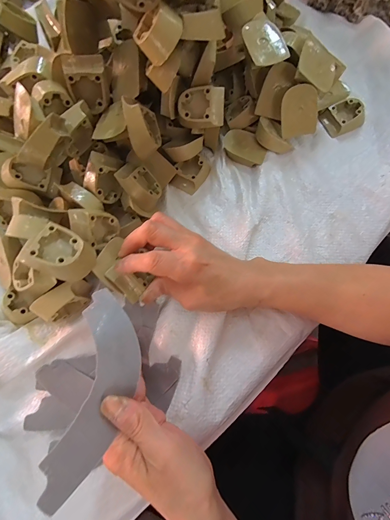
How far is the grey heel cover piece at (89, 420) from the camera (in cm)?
18.8
